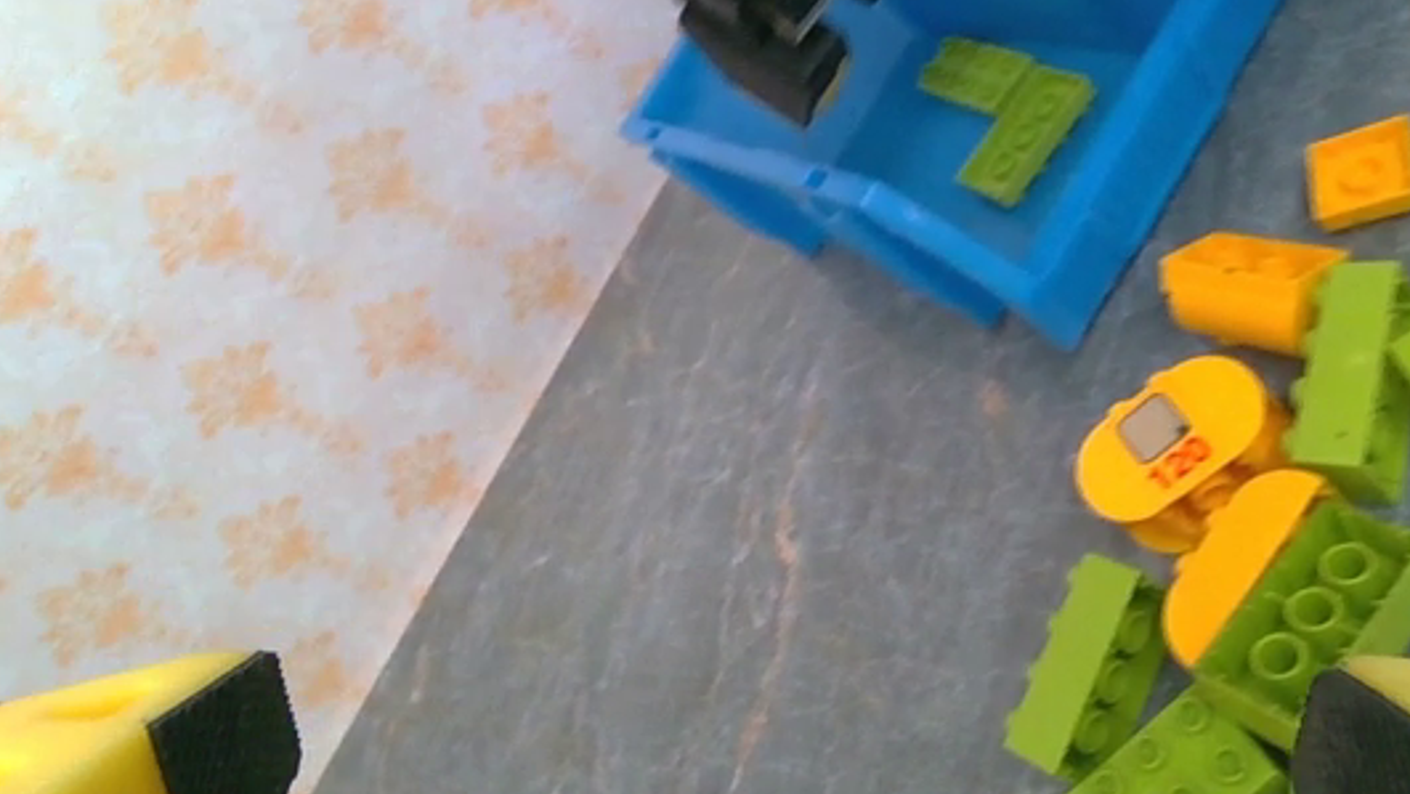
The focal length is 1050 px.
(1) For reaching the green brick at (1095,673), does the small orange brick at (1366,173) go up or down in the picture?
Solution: down
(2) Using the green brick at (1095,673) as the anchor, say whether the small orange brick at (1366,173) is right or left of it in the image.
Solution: right
